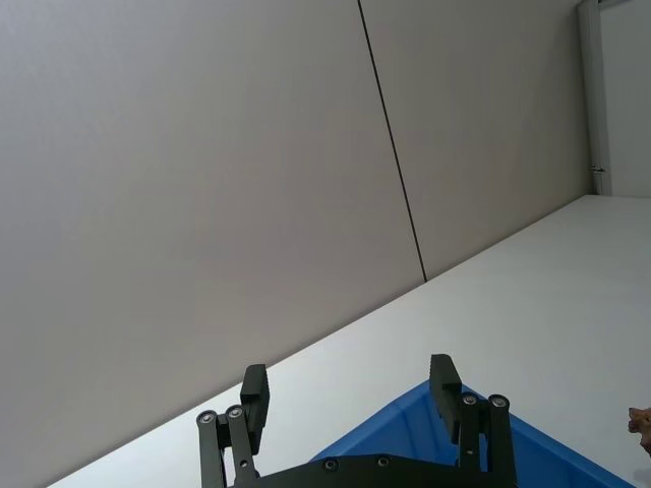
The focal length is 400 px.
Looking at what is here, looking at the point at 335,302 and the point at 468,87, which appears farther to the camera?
the point at 468,87

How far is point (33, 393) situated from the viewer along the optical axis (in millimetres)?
433

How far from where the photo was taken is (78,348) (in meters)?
0.448

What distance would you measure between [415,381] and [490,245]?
36.3cm

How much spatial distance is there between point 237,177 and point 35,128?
21.2 centimetres

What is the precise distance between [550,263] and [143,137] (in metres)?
0.586

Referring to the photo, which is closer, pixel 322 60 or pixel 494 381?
pixel 494 381

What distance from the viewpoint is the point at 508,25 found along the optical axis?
64.7cm

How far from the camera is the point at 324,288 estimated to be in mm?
582

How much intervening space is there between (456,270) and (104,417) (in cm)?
53.5

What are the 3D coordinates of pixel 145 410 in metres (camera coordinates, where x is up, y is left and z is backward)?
(-0.213, 0.224, -0.492)

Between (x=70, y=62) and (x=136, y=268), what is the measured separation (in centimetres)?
22.8

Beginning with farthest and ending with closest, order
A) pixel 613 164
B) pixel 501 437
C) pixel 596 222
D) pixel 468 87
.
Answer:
pixel 613 164 > pixel 596 222 > pixel 468 87 > pixel 501 437

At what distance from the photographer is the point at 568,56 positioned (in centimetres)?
71.7

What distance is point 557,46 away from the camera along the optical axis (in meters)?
0.701

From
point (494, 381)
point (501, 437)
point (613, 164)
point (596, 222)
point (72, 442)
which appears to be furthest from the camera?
point (613, 164)

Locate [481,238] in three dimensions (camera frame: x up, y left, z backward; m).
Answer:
(0.000, -0.272, -0.704)

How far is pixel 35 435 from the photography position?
17.35 inches

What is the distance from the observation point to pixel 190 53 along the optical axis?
1.500 feet

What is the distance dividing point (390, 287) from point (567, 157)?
0.449 m

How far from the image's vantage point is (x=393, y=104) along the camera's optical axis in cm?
58.3

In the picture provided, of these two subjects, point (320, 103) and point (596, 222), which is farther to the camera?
point (596, 222)

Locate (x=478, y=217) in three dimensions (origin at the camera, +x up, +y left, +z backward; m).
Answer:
(0.037, -0.262, -0.692)
